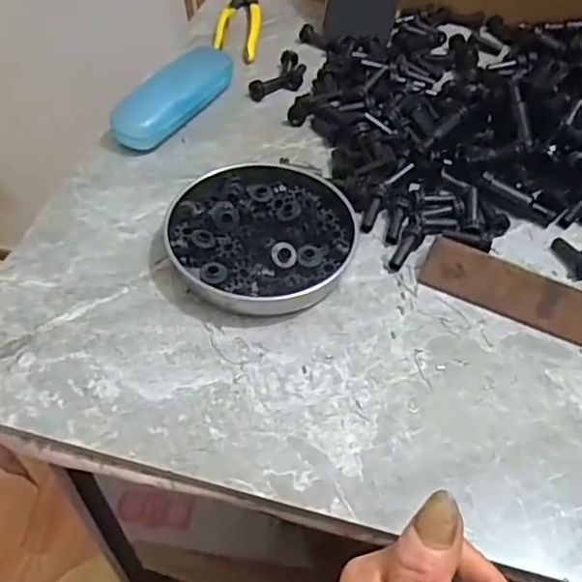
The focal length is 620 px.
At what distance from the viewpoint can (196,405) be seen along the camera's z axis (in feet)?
1.284

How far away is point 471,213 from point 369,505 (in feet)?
0.825

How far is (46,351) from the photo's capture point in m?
0.415

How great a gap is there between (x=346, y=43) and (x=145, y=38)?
516mm

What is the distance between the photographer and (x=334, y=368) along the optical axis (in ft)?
1.351

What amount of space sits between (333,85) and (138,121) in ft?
0.648

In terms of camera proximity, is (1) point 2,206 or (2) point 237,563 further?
(1) point 2,206

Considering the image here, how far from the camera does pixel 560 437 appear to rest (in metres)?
0.385

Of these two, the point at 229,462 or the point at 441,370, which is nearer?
the point at 229,462

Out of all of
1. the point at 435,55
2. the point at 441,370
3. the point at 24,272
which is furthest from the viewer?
the point at 435,55

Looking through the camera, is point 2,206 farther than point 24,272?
Yes

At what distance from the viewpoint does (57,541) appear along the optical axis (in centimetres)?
109.8

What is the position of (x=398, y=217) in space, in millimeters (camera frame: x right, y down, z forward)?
(86, -59, 496)

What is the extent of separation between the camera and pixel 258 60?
2.208 ft

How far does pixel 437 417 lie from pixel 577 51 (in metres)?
0.457

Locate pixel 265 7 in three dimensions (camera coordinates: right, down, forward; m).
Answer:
(-0.031, -0.347, 0.759)

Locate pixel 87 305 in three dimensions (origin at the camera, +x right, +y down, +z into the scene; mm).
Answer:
(-145, 10, 442)

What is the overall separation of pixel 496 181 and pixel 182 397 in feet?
1.030

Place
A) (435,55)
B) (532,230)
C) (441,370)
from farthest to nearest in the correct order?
(435,55), (532,230), (441,370)

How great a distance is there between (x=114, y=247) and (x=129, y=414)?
149 millimetres

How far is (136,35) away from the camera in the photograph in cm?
106.8

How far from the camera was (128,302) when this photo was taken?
1.462 feet

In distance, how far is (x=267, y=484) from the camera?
0.359m
